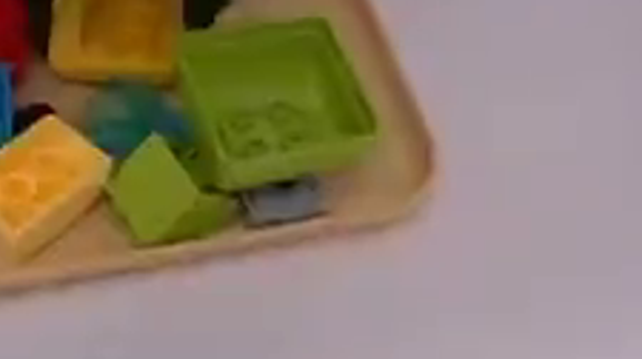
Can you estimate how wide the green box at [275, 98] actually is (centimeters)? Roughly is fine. 7 cm
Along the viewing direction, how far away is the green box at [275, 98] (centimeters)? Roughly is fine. The depth is 43 cm.
